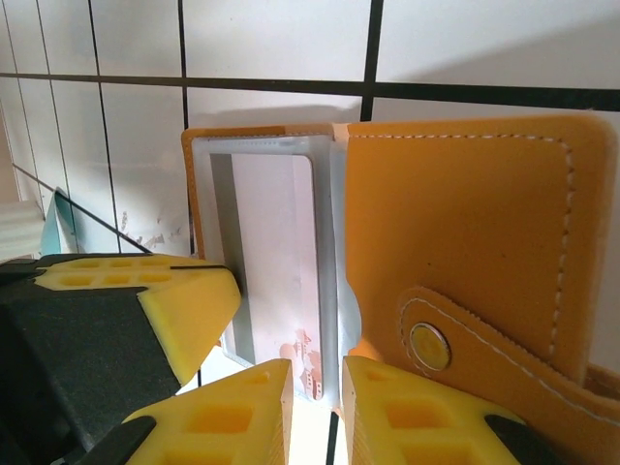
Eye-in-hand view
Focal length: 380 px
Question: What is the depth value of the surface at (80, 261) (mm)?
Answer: About 144 millimetres

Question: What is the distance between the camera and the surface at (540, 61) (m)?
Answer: About 0.079 metres

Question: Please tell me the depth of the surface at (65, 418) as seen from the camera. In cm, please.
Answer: About 11.3 centimetres

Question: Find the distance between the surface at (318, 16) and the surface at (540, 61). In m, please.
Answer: About 0.065 metres

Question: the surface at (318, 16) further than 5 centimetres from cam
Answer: Yes

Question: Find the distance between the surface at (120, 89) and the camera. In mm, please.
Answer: About 215 millimetres

